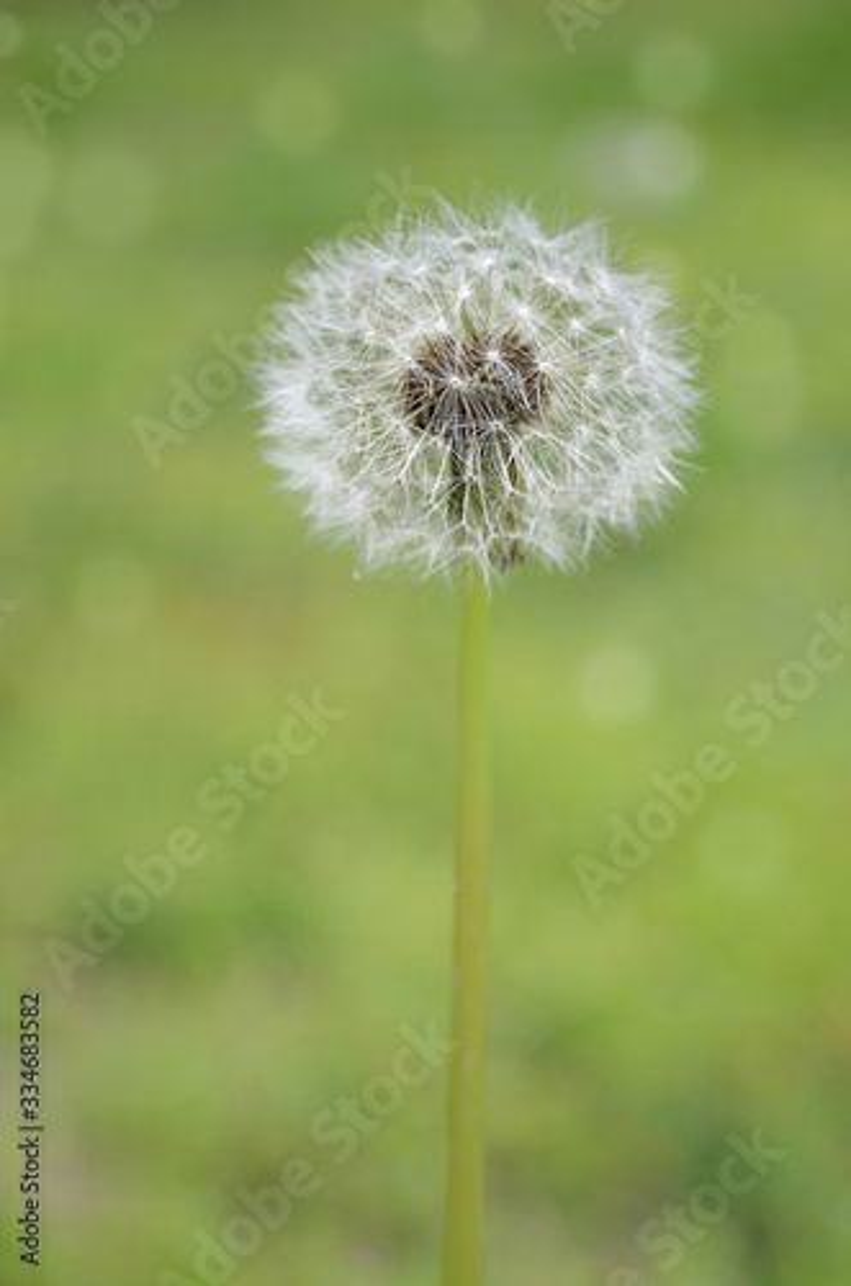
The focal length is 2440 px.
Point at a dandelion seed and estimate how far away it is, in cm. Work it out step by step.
Location: (479, 394)
Endpoints: (263, 379), (695, 399)
Apparent size = sqrt((695 - 263)^2 + (399 - 379)^2) = 432 px
Physical size ≈ 4.7 cm
Distance = focal length * physical size / apparent size = 2440 * 4.7 / 432 = 26.5 cm
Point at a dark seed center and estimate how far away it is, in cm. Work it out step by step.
Location: (474, 384)
Endpoints: (404, 394), (543, 376)
Apparent size = sqrt((543 - 404)^2 + (394 - 376)^2) = 140 px
Physical size ≈ 1.4 cm
Distance = focal length * physical size / apparent size = 2440 * 1.4 / 140 = 24.4 cm
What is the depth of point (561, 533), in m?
0.266
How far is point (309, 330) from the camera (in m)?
0.278
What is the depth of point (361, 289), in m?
0.274
